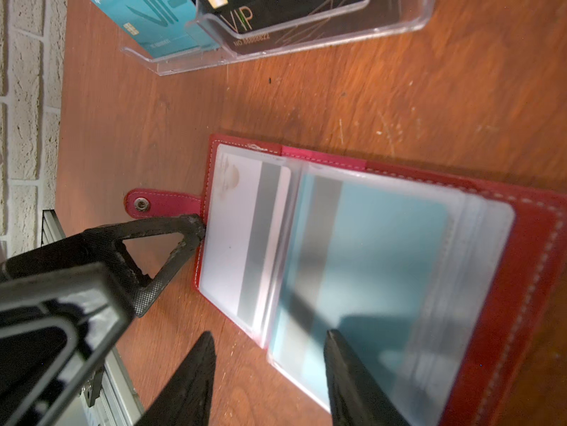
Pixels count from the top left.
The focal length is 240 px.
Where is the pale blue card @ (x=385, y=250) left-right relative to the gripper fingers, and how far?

Something like 43 mm right.

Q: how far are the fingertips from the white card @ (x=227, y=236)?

roughly 65 mm

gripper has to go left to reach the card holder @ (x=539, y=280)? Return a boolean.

false

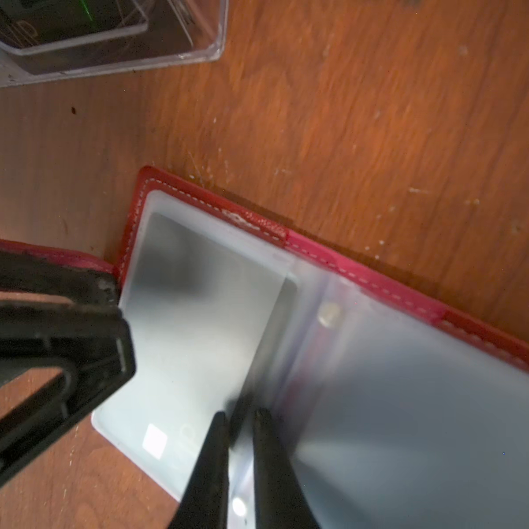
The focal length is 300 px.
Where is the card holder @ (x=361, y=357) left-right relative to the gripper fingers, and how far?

Something like 33 mm right.

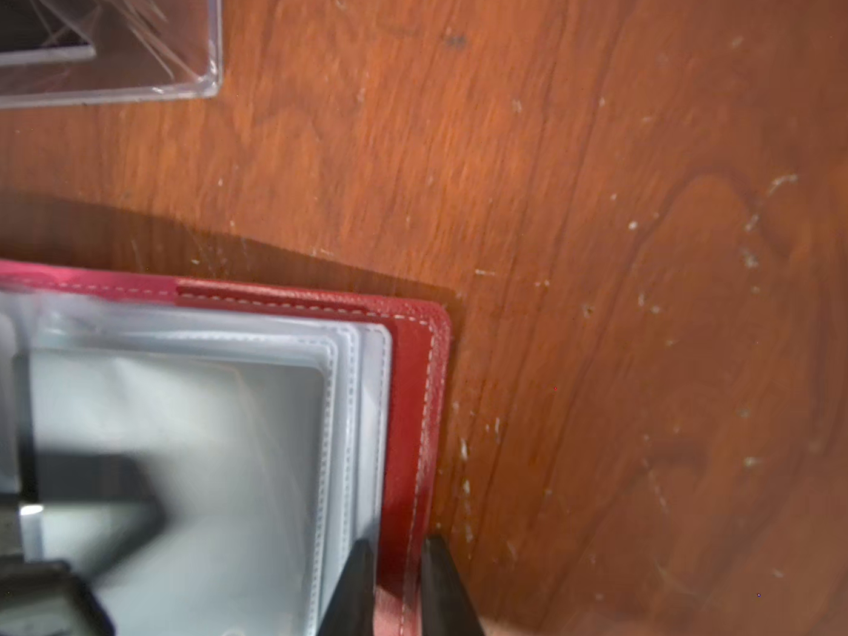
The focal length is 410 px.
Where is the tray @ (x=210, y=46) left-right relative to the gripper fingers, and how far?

Something like 39 mm left.

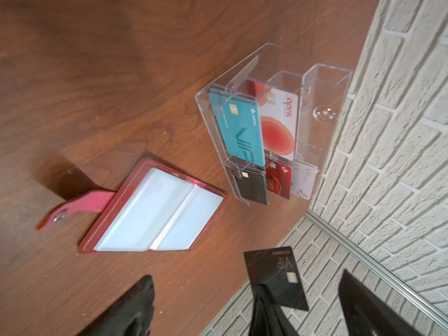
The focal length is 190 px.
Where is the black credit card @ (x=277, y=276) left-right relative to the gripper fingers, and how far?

Something like 33 mm right.

